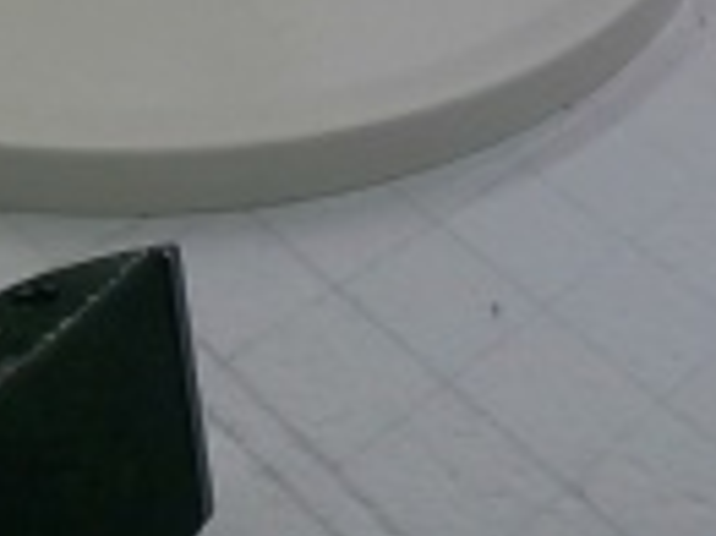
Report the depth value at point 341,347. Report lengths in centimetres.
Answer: about 17.3 centimeters
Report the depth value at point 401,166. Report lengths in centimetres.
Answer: about 19.4 centimeters
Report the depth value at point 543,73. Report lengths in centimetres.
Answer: about 19.8 centimeters
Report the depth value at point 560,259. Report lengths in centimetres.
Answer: about 18.2 centimeters
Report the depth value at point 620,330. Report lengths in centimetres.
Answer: about 17.2 centimeters
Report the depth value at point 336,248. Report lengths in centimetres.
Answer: about 18.5 centimeters
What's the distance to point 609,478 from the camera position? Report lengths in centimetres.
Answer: about 15.5 centimeters
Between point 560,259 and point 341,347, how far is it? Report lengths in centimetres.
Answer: about 3.6 centimeters
